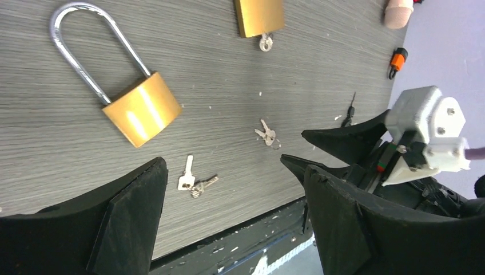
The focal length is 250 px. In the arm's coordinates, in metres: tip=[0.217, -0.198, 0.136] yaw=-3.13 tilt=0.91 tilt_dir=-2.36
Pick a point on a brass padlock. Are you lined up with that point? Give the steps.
Brass padlock: pixel (145, 109)
Going straight down, the gripper lands at: (157, 133)
Gap right in the image: about -0.009 m
Gap up in the image: about 0.023 m
Image right, in the arm's axes = (cos(yaw), sin(yaw)) = (cos(-3.13), sin(-3.13)) = (-1.000, -0.012)
Image up, in the arm's axes = (-sin(yaw), cos(yaw)) = (0.012, -1.000)
Move = gap right * image right + gap up * image up = -0.009 * (-1.000, -0.012) + 0.023 * (0.012, -1.000) = (0.009, -0.023) m
Target = tip + move = (0.217, -0.198) + (0.009, -0.023) = (0.226, -0.221) m
Length of the move = sqrt(0.009^2 + (-0.023)^2) = 0.025 m
Lined up (within 0.02 m)? 0.025 >= 0.02, so no
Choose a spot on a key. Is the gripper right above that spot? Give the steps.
Key: pixel (187, 179)
Going straight down, the gripper lands at: (157, 133)
Gap right in the image: about 0.037 m
Gap up in the image: about -0.064 m
Image right, in the arm's axes = (cos(yaw), sin(yaw)) = (cos(-3.13), sin(-3.13)) = (-1.000, -0.012)
Image up, in the arm's axes = (-sin(yaw), cos(yaw)) = (0.012, -1.000)
Move = gap right * image right + gap up * image up = 0.037 * (-1.000, -0.012) + (-0.064) * (0.012, -1.000) = (-0.038, 0.064) m
Target = tip + move = (0.217, -0.198) + (-0.038, 0.064) = (0.179, -0.134) m
Length of the move = sqrt((-0.038)^2 + 0.064^2) = 0.074 m
Lined up (within 0.02 m)? 0.074 >= 0.02, so no
